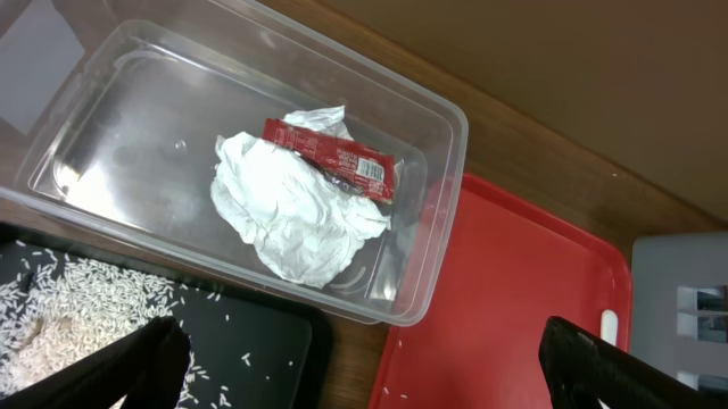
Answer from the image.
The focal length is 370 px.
The red tray near x=529, y=270 is positioned to the gripper's right.
Seen from the wrist camera, the black tray near x=276, y=328 is offset from the fingertips by 7 cm left.
The forward distance from the fingertips along the approach axis to the red tray near x=529, y=270 is 27 cm.
